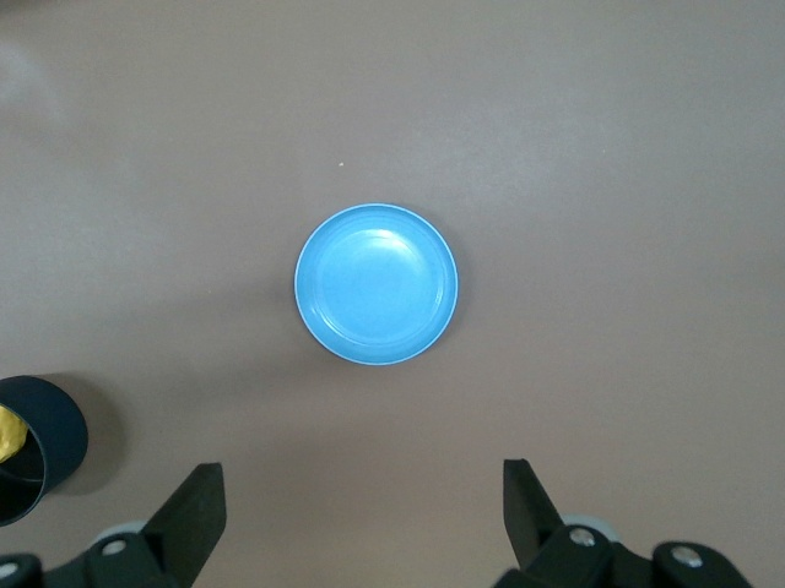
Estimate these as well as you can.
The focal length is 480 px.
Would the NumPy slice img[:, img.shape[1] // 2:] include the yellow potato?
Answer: no
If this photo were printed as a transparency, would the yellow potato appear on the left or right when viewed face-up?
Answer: left
